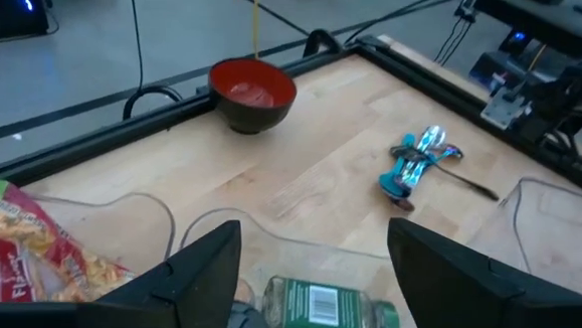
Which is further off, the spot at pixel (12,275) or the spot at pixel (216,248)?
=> the spot at pixel (12,275)
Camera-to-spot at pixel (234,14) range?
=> 2720 mm
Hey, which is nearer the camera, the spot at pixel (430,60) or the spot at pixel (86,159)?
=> the spot at pixel (86,159)
